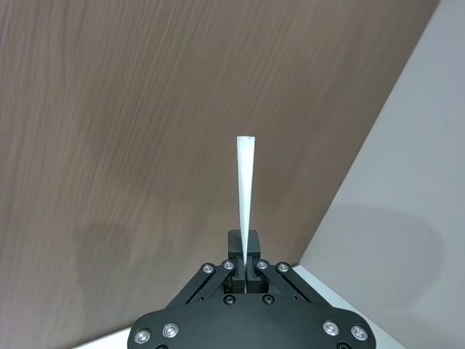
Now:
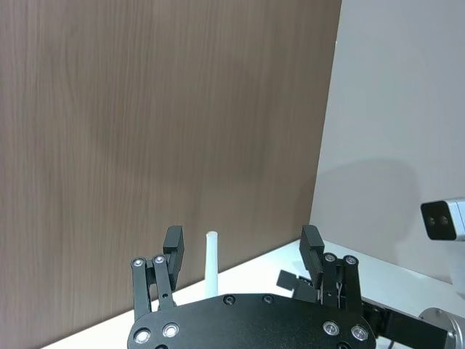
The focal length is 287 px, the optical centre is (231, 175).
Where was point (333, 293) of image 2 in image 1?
on the gripper
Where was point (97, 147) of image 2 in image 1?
[93, 115]
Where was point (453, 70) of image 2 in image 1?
out of view
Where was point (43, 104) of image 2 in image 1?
[17, 18]
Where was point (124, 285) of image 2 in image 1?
[75, 291]
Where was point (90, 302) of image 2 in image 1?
[19, 309]
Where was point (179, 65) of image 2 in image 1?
[251, 30]
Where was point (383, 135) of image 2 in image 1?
[426, 194]
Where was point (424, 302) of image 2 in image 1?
out of view
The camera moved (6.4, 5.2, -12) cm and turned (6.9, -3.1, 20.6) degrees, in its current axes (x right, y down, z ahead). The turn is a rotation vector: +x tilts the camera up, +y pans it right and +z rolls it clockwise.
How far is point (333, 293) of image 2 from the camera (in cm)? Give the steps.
In image 1: it moves with the camera, so can't triangulate
Estimated depth ~ 14.3 cm
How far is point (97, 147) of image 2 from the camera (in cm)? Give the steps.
In image 1: (93, 115)
Lens distortion: small
Corrected for the turn = (93, 115) rotated by (-6.9, 3.1, -20.6) degrees = (107, 198)
Shift in y = 198 - 147 = 51 px
Pixels from centre = 198 - 175 = 23 px
Depth = (focal length * move down - pixels from centre * move ahead) / shift = (287 * 5.2 - 23 * (-12)) / 51 = (1492.4 - (-276)) / 51 = 1768.4 / 51 = 34.7 cm
